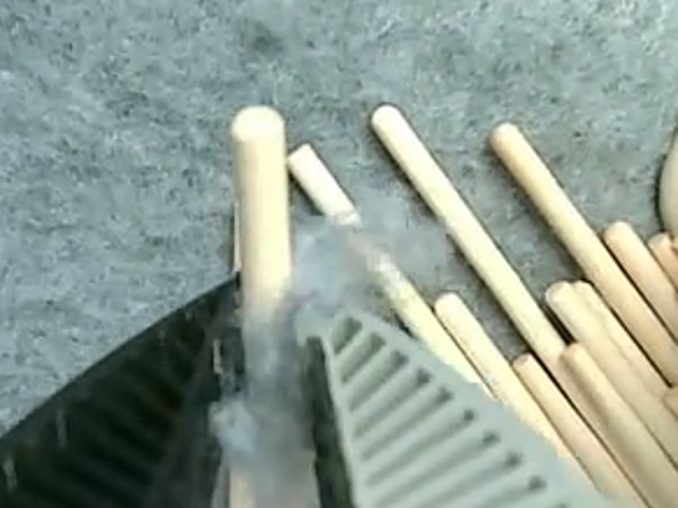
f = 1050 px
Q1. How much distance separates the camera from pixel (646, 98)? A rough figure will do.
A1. 201 mm

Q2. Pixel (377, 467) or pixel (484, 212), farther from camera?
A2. Pixel (484, 212)

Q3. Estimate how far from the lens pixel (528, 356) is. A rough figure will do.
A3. 207 mm

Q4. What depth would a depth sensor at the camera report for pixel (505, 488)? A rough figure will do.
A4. 95 mm

